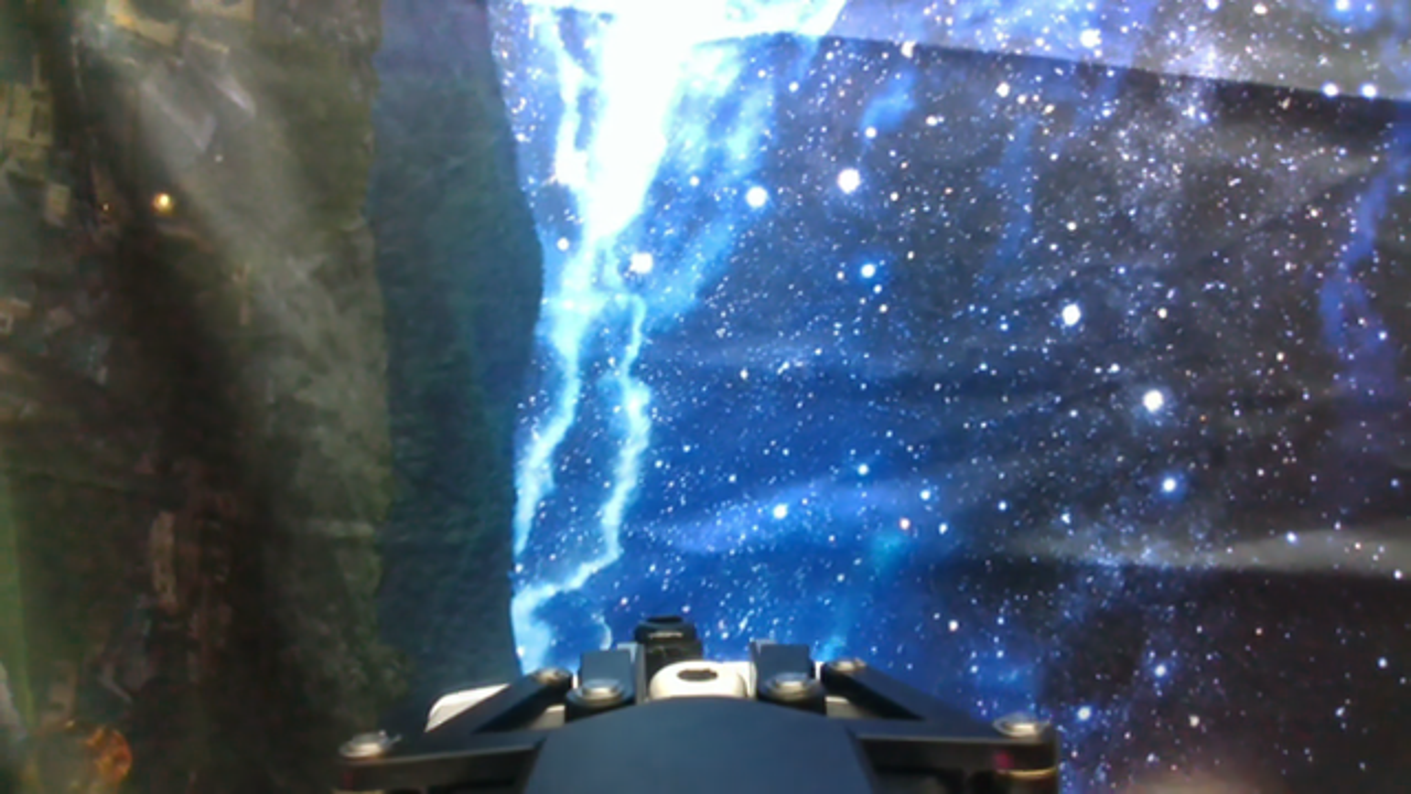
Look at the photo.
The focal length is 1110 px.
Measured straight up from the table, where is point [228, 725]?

19mm

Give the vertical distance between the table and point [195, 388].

17mm

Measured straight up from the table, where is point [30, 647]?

44mm

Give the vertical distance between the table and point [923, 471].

0mm

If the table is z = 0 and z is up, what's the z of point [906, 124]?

0mm

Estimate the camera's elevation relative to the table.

429mm

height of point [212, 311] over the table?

16mm

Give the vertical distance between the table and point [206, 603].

20mm

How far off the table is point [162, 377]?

20mm

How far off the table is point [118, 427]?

25mm

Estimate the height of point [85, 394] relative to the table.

27mm

